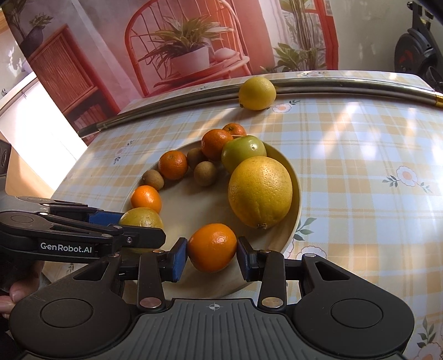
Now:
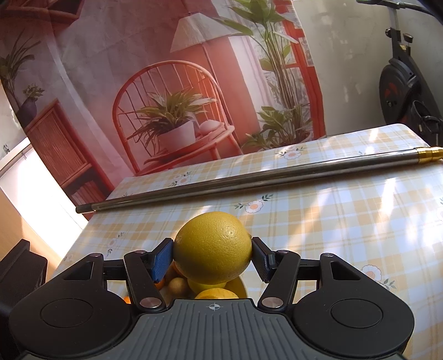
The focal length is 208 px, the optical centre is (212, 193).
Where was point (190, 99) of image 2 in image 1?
[207, 25]
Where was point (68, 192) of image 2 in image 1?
[71, 118]
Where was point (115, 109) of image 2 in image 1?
[128, 31]
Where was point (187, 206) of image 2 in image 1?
[207, 110]
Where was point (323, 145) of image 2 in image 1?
[345, 73]
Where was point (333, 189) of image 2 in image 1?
[360, 103]
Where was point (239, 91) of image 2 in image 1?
[257, 24]
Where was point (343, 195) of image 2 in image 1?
[370, 109]
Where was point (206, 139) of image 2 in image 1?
[220, 66]
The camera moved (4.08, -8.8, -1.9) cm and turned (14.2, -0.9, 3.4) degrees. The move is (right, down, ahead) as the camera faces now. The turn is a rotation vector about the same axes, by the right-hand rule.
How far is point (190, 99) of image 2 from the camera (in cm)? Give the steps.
In image 1: (207, 25)
Lens distortion: too large to triangulate
Estimated depth ≈ 68.0 cm
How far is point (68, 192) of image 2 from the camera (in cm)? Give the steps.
In image 1: (71, 118)
Lens distortion: too large to triangulate
Estimated depth ≈ 68.3 cm
